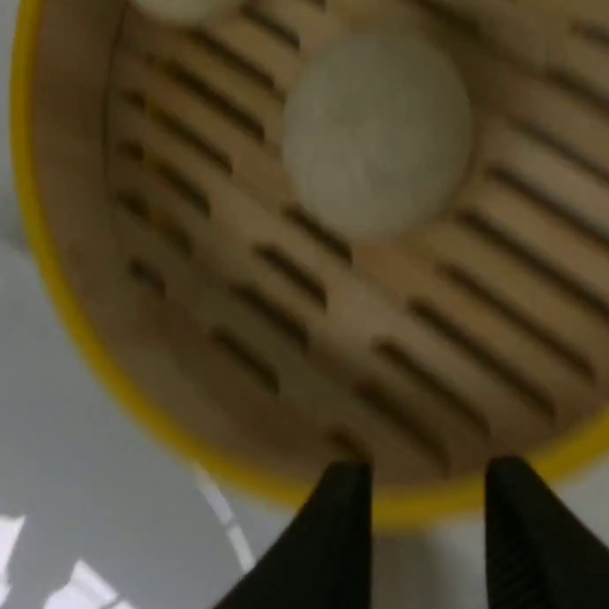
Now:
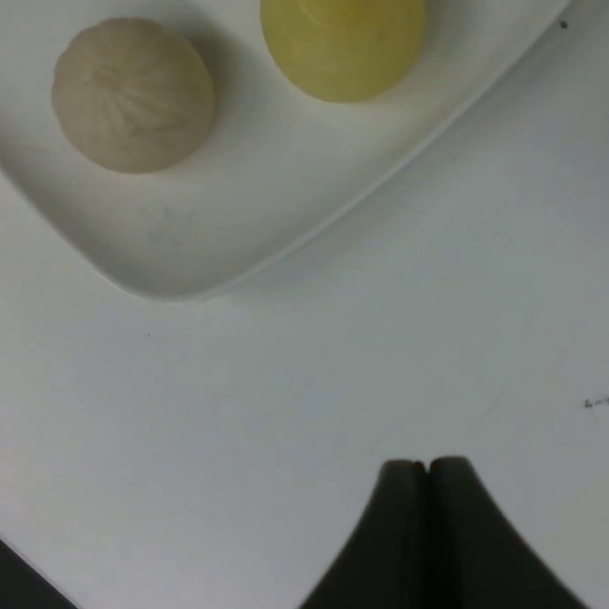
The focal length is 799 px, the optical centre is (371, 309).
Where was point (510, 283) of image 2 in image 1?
out of view
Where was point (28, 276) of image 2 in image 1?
out of view
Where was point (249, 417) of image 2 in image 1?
out of view
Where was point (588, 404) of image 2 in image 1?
out of view
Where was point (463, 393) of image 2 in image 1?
out of view
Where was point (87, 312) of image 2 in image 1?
out of view
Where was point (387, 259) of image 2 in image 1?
out of view
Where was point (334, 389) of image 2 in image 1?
out of view
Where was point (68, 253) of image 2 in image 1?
out of view
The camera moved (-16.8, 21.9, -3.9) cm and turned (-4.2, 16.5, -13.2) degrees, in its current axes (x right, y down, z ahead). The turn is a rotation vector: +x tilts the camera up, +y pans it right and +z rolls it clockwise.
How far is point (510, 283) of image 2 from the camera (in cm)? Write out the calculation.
Match in image 1: out of view, so can't triangulate
Estimated depth ≈ 27.4 cm
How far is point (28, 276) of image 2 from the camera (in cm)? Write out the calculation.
Match in image 1: out of view, so can't triangulate
Estimated depth ≈ 28.4 cm
